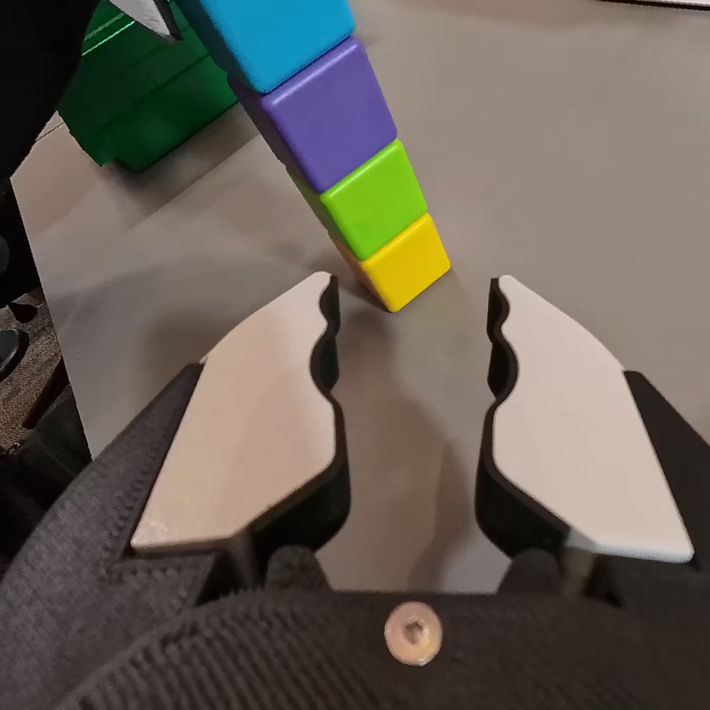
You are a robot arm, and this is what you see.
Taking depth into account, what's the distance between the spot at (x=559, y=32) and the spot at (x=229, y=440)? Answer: 39.0 centimeters
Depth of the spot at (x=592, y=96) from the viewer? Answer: 26.7 centimeters
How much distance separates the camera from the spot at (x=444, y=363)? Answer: 22.1 centimeters
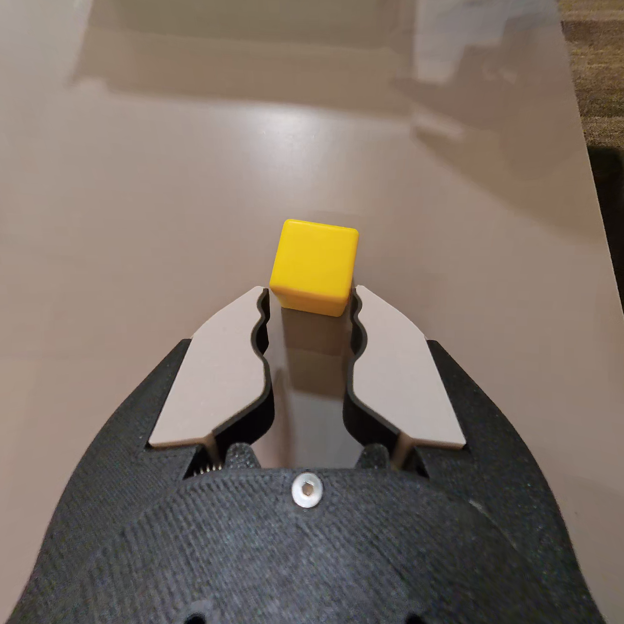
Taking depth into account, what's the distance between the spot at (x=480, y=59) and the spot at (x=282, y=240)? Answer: 23.8 centimeters
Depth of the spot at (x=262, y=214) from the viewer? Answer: 18.9 centimeters
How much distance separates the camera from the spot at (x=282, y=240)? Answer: 13.8 centimeters
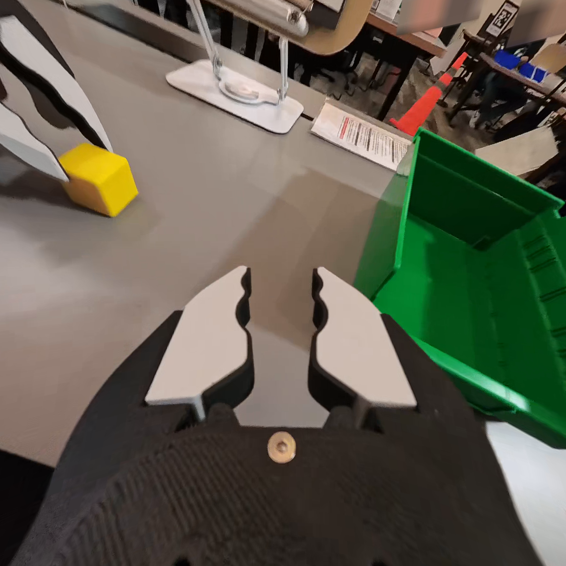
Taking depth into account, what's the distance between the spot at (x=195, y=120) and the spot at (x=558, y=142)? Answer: 271.8 centimeters
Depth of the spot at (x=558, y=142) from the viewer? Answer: 176.8 centimeters
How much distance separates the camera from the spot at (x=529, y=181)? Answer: 177.7 centimeters
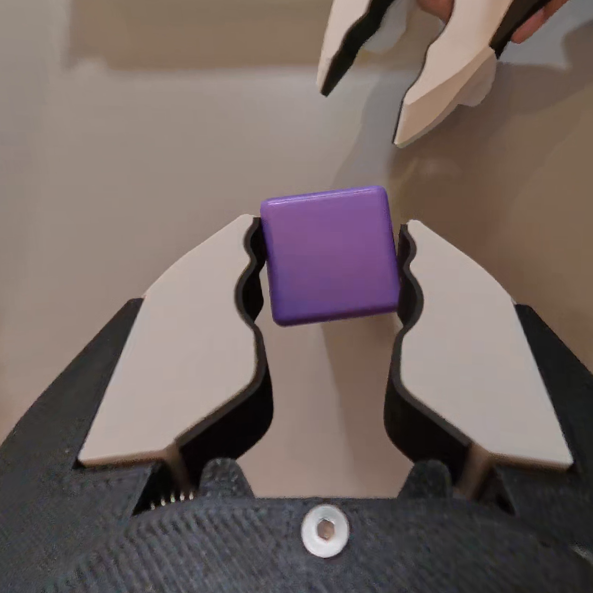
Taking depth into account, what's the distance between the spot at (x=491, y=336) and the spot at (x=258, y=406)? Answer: 4.9 centimeters
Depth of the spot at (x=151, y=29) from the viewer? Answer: 30.4 centimeters
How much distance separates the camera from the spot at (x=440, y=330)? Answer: 8.4 centimeters
